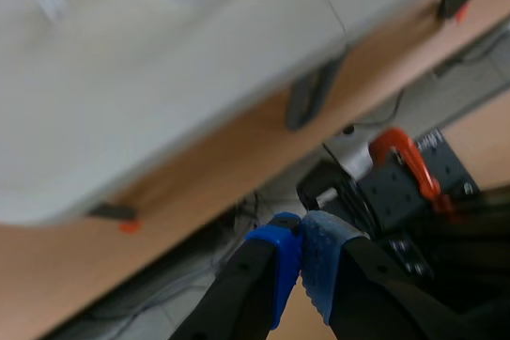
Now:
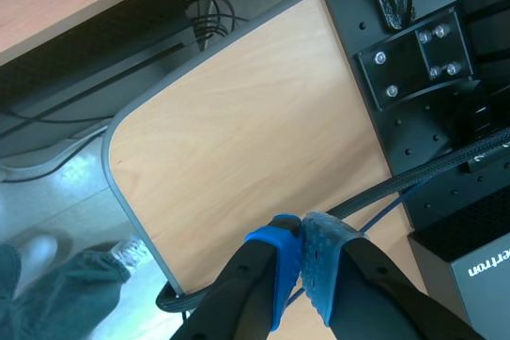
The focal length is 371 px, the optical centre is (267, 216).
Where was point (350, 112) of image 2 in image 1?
hidden
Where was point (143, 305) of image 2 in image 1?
out of view
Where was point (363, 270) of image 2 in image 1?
on the gripper
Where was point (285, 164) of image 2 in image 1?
out of view
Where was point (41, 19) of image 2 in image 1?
[127, 268]
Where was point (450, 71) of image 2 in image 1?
[417, 269]
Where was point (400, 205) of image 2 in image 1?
out of view
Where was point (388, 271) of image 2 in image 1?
on the gripper
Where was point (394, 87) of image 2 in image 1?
hidden
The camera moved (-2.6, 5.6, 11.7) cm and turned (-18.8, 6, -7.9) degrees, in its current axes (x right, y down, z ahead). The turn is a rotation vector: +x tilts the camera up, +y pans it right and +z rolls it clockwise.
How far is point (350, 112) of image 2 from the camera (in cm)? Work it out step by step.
In image 1: hidden, so can't triangulate
Estimated depth ≈ 33.8 cm
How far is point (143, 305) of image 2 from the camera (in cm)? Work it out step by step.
In image 1: out of view, so can't triangulate
Estimated depth ≈ 114.4 cm
